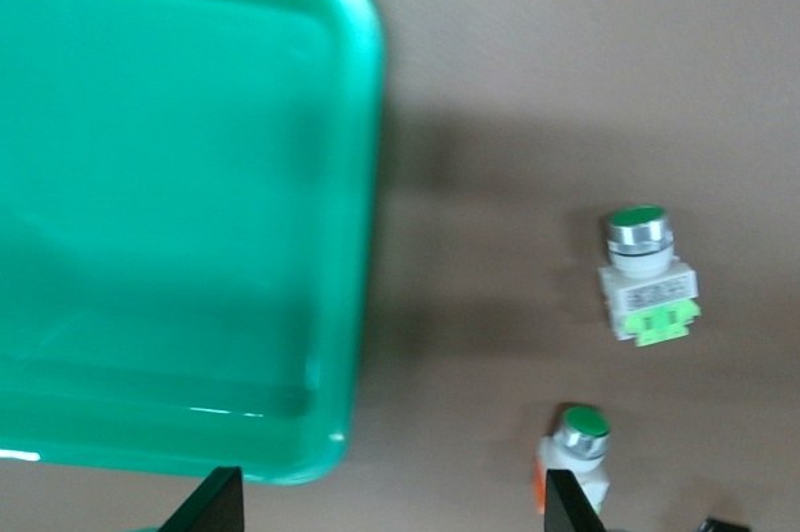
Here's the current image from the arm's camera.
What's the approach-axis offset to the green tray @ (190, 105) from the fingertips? 0.082 meters forward.
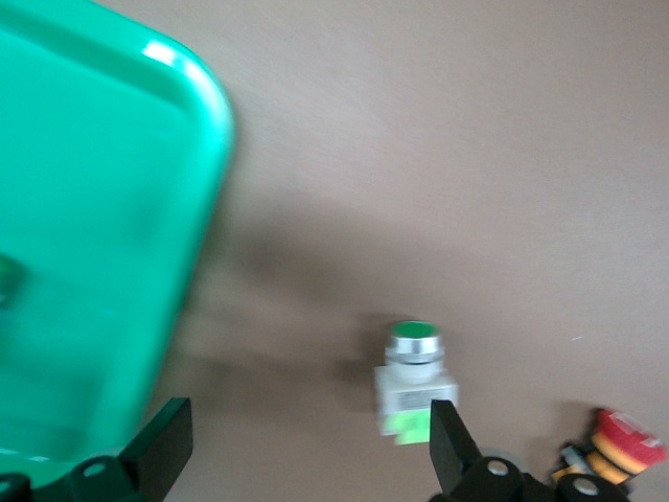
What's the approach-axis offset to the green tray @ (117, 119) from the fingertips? 0.048 meters forward.
